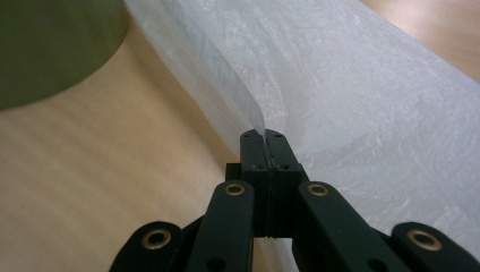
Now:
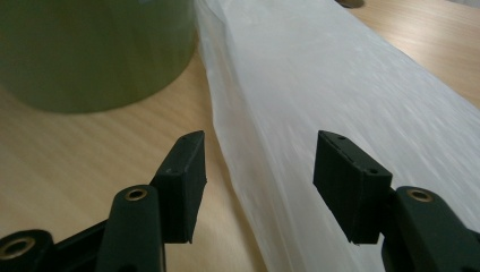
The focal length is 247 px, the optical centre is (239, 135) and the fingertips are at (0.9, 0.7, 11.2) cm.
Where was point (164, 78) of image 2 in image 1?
[98, 57]
